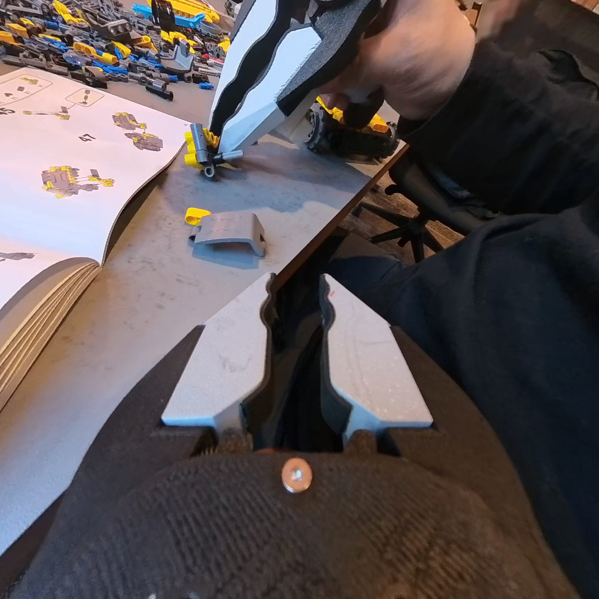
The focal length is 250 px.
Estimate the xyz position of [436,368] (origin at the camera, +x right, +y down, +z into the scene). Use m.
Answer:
(0.042, 0.021, 0.077)

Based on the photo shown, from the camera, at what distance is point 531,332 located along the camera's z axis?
0.355 feet

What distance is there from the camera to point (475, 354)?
113 mm

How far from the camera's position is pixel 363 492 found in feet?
0.16

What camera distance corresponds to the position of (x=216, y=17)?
417mm

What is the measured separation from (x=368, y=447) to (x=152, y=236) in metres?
0.15

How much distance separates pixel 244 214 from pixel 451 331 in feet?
0.43

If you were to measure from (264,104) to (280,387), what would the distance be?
0.21 m

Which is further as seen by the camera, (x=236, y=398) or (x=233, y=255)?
(x=233, y=255)

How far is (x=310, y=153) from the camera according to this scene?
0.28 metres

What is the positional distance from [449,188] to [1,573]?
1.18 metres

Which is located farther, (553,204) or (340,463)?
(553,204)

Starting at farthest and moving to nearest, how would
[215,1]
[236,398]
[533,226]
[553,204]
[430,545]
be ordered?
[215,1] > [553,204] > [533,226] > [236,398] > [430,545]

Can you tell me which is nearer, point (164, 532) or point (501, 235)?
point (164, 532)

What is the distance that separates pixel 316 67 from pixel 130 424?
19.4 centimetres

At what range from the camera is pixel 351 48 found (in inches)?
5.69

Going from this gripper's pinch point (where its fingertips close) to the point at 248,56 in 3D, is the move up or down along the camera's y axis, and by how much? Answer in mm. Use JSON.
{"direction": "up", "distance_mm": 151}

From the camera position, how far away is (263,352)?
83 mm

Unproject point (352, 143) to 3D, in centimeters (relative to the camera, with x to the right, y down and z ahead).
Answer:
(5.9, -17.6, 28.3)

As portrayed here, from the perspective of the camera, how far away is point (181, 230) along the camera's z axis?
0.15m

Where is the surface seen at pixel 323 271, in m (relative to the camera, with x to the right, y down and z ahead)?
(0.023, -0.026, 0.235)

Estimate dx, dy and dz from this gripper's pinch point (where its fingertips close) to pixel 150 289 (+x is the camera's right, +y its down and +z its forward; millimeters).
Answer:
(-75, 10, -25)

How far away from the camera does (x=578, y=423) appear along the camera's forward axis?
3.32 inches

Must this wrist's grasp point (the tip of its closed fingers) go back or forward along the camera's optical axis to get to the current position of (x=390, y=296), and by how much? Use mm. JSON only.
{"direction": "forward", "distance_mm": 26}

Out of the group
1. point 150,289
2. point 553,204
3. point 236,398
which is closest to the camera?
point 236,398

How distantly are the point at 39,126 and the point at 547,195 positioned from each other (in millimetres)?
402

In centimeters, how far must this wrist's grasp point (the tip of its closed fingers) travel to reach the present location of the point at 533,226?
14.5
